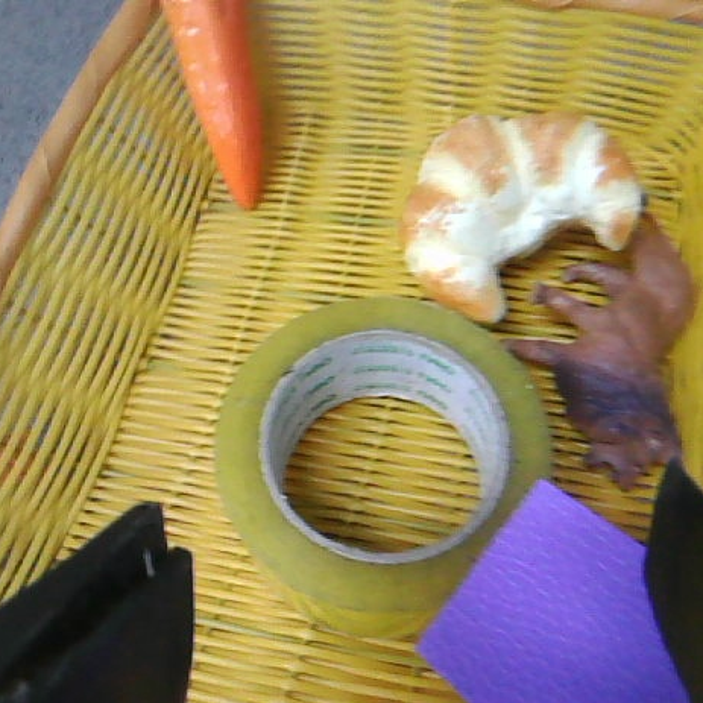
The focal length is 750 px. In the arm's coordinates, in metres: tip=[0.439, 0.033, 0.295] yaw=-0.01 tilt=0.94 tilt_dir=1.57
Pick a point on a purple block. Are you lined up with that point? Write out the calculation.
Purple block: pixel (545, 638)
Going straight down, the gripper lands at: (421, 670)
Offset right in the image ~ 0.032 m
Offset up in the image ~ 0.005 m
Image right, in the arm's axes = (cos(yaw), sin(yaw)) = (cos(-0.01), sin(-0.01)) = (1.000, -0.010)
Image up, in the arm's axes = (-sin(yaw), cos(yaw)) = (0.010, 1.000)
Move = offset right * image right + offset up * image up = 0.032 * (1.000, -0.010) + 0.005 * (0.010, 1.000) = (0.032, 0.005) m
New position = tip + move = (0.439, 0.033) + (0.032, 0.005) = (0.471, 0.038) m
Distance to move = sqrt(0.032**2 + 0.005**2) = 0.032 m
Lined up (within 0.02 m)? 0.032 >= 0.02, so no
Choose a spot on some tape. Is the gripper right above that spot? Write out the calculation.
Tape: pixel (366, 348)
Going straight down, the gripper lands at: (421, 670)
Offset right in the image ~ -0.017 m
Offset up in the image ~ 0.111 m
Image right, in the arm's axes = (cos(yaw), sin(yaw)) = (cos(-0.01), sin(-0.01)) = (1.000, -0.010)
Image up, in the arm's axes = (-sin(yaw), cos(yaw)) = (0.010, 1.000)
Move = offset right * image right + offset up * image up = -0.017 * (1.000, -0.010) + 0.111 * (0.010, 1.000) = (-0.016, 0.111) m
New position = tip + move = (0.439, 0.033) + (-0.016, 0.111) = (0.423, 0.144) m
Distance to move = sqrt((-0.016)**2 + 0.111**2) = 0.112 m
Lined up (within 0.02 m)? 0.112 >= 0.02, so no
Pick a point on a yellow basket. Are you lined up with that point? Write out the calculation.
Yellow basket: pixel (84, 357)
Going straight down, the gripper lands at: (421, 670)
Offset right in the image ~ -0.130 m
Offset up in the image ~ 0.123 m
Image right, in the arm's axes = (cos(yaw), sin(yaw)) = (cos(-0.01), sin(-0.01)) = (1.000, -0.010)
Image up, in the arm's axes = (-sin(yaw), cos(yaw)) = (0.010, 1.000)
Move = offset right * image right + offset up * image up = -0.130 * (1.000, -0.010) + 0.123 * (0.010, 1.000) = (-0.129, 0.124) m
New position = tip + move = (0.439, 0.033) + (-0.129, 0.124) = (0.310, 0.157) m
Distance to move = sqrt((-0.129)**2 + 0.124**2) = 0.179 m
Lined up (within 0.02 m)? 0.179 >= 0.02, so no
